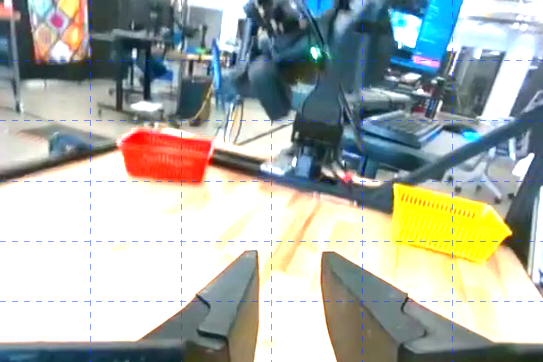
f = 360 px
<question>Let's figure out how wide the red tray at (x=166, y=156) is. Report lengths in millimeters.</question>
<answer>147 millimetres</answer>
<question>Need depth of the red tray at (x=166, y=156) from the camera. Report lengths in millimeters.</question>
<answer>593 millimetres</answer>
